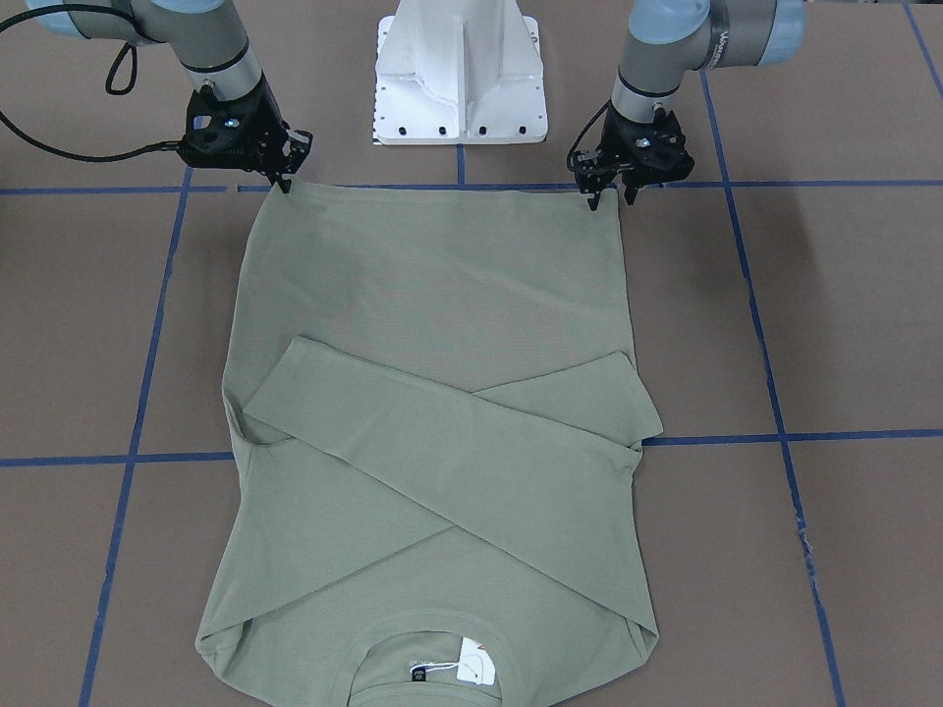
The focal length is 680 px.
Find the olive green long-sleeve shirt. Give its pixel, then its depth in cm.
(439, 427), 84.0 cm
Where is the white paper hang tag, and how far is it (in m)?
(475, 666), 0.728 m
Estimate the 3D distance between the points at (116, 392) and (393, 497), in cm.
37.7
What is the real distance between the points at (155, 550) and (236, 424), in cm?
16.4
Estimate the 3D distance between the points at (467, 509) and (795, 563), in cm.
39.0
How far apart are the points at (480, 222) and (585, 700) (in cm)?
62.6
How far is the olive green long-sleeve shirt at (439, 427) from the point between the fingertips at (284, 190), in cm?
39.0
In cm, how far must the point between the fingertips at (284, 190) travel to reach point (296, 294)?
14.2
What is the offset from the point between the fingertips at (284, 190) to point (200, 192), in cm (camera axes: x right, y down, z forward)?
-13.8, -0.9, 5.4
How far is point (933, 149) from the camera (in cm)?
107.4
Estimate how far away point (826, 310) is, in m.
0.94
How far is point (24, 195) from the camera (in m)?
0.97
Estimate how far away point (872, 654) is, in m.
0.76
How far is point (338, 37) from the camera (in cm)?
111.9
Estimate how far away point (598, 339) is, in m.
0.91
